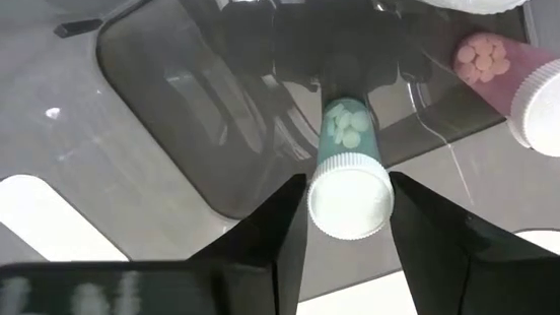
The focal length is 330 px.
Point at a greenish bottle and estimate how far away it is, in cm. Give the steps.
Location: (346, 173)
Edge pixels: (316, 168), (385, 168)
Apparent size = 385 − 316 = 69 px
Actual size ≈ 2.0 cm
Depth = focal length × actual size ÷ apparent size = 330 × 2.0 ÷ 69 = 9.6 cm
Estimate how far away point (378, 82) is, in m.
0.142
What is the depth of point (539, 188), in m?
0.167
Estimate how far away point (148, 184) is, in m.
0.174
